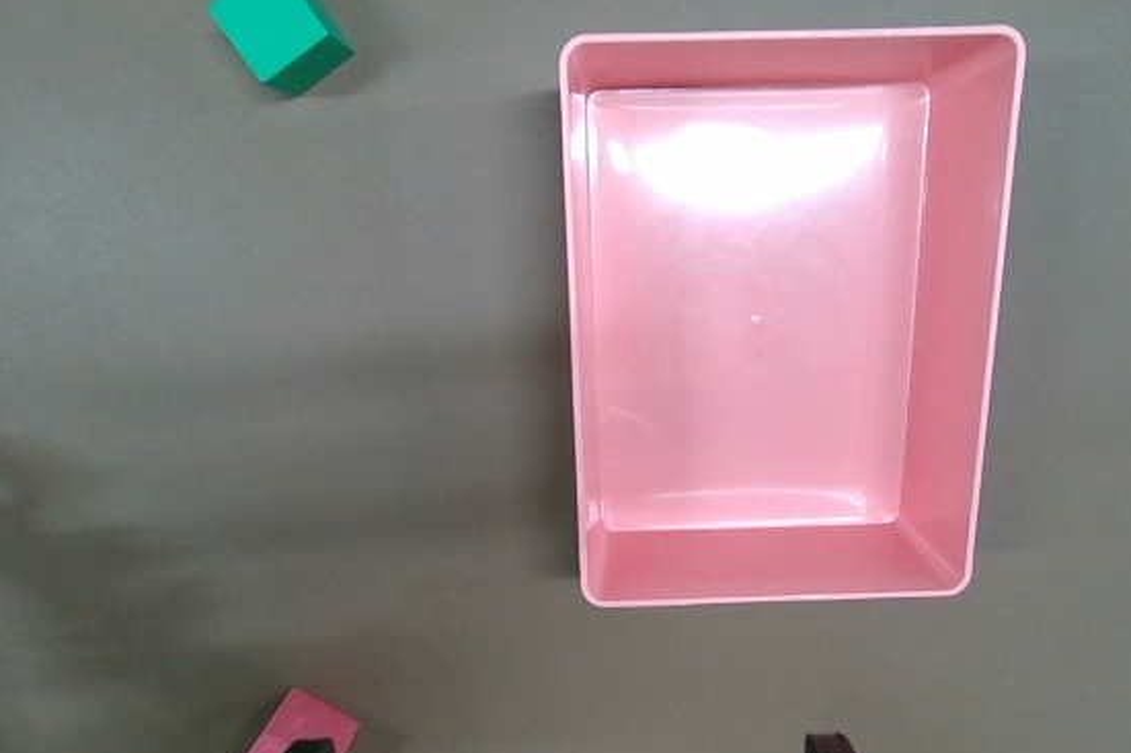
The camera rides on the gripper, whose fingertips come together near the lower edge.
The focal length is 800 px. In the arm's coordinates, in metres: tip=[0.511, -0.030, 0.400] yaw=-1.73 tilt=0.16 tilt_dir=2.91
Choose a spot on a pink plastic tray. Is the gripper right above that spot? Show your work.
Pink plastic tray: pixel (787, 197)
Where the gripper would land: (609, 387)
Offset right in the picture ≈ 0.120 m
Offset up in the picture ≈ 0.125 m
Picture right, in the arm's axes = (cos(yaw), sin(yaw)) = (cos(-1.73), sin(-1.73)) = (-0.159, -0.987)
Picture up, in the arm's axes = (-sin(yaw), cos(yaw)) = (0.987, -0.159)
Move = offset right × picture right + offset up × picture up = 0.120 × (-0.159, -0.987) + 0.125 × (0.987, -0.159) = (0.104, -0.138) m
Target = tip + move = (0.511, -0.030) + (0.104, -0.138) = (0.615, -0.168) m
Length of the move = √(0.104² + (-0.138)²) = 0.173 m
Lined up (within 0.02 m)? 0.173 ≥ 0.02, so no
